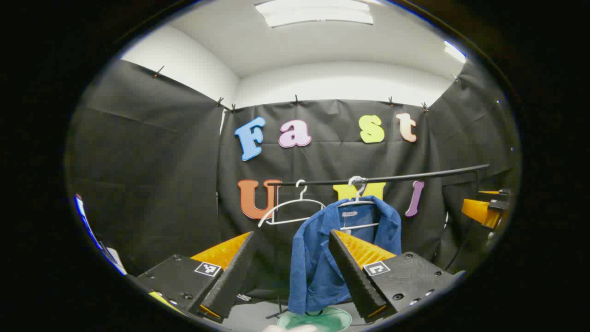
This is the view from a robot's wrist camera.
From the surface at [276, 176] to the surface at [268, 103] it is 0.658 m.
The camera depth at the surface at [268, 103] is 1.040 m.
The surface at [204, 104] and the surface at [403, 106] sit about 1.505 m from each other.
The surface at [318, 145] has a depth from the camera of 0.906 m.
distance from the surface at [172, 170] to the surface at [184, 253] is roughly 0.566 m
The camera depth at the surface at [276, 176] is 0.917 m.
